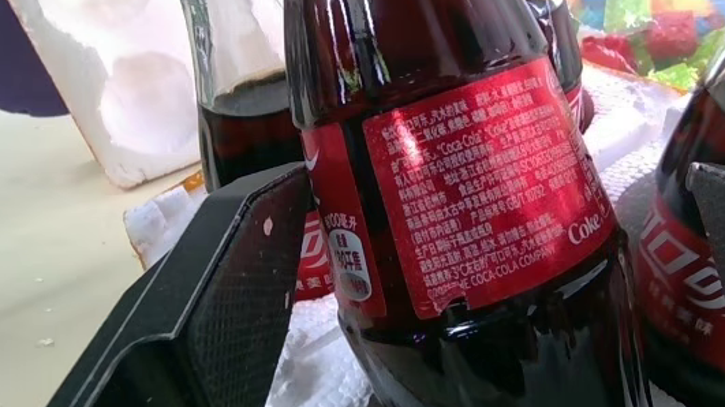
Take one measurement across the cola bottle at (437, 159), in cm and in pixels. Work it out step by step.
Actual size ≈ 4.5 cm
Edges: (314, 189), (576, 127)
Size in the image = √((576 − 314)² + (189 − 127)²) = 269 px
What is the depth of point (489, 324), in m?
0.077
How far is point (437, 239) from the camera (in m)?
0.079
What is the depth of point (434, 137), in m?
0.079
